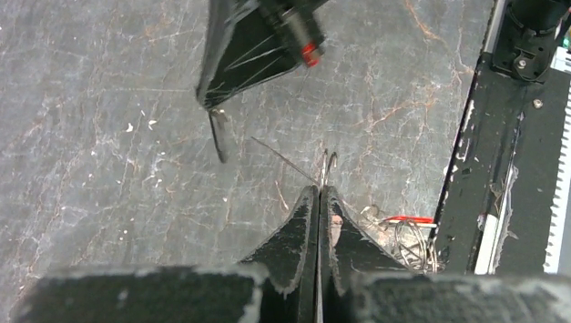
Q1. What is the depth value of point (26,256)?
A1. 0.416 m

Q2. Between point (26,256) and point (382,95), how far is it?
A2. 0.410 m

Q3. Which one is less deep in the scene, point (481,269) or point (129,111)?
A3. point (481,269)

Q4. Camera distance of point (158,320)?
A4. 0.033 m

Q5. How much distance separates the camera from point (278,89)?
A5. 0.471 m

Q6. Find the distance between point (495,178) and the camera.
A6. 0.414 m

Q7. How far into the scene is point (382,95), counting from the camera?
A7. 0.461 m

